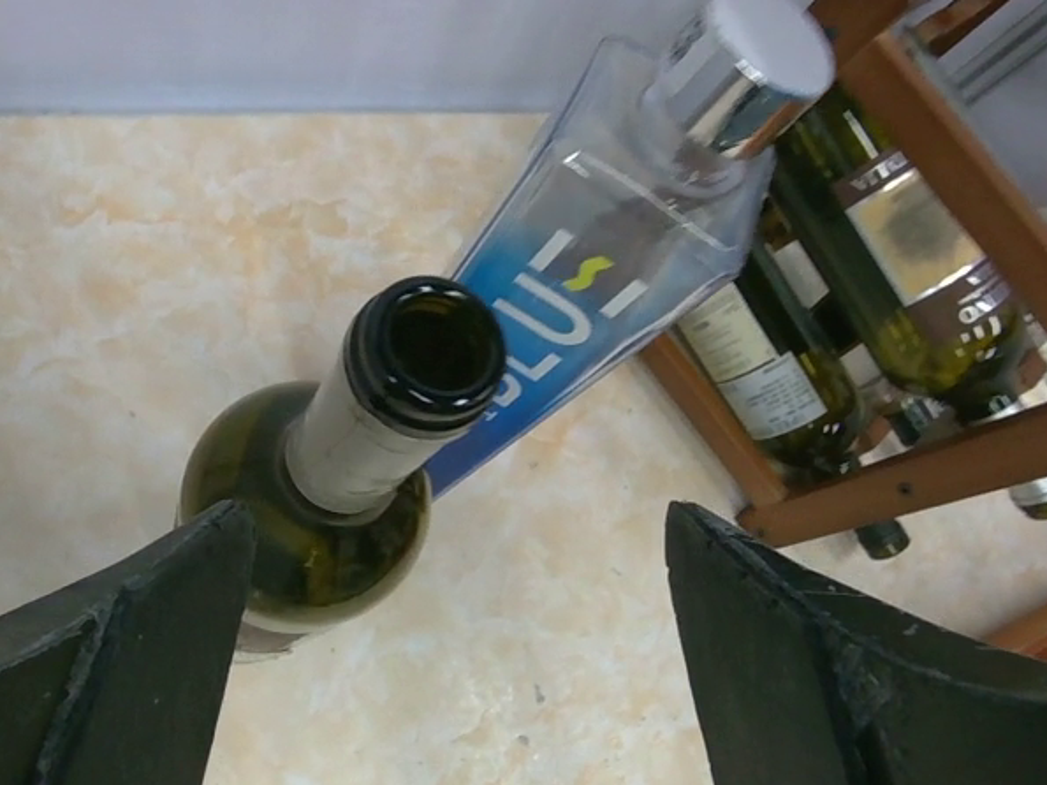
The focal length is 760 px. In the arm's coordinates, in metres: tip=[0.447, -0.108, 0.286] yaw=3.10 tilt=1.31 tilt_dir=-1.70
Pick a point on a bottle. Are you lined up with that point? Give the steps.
Bottle: at (384, 414)
Going straight down, the gripper lands at: (371, 596)
Error right in the image ≈ -0.020 m
Error up in the image ≈ 0.012 m
Image right, in the arm's axes = (cos(yaw), sin(yaw)) = (cos(3.10), sin(3.10)) = (-0.999, 0.042)
Image up, in the arm's axes = (-sin(yaw), cos(yaw)) = (-0.042, -0.999)
Move = error right · image right + error up · image up = -0.020 · (-0.999, 0.042) + 0.012 · (-0.042, -0.999) = (0.019, -0.013) m
Goal = tip + move = (0.447, -0.108) + (0.019, -0.013) = (0.466, -0.121) m
Length of the move = √(0.019² + (-0.013)²) = 0.023 m
Lined up (within 0.02 m)? 0.023 ≥ 0.02, so no
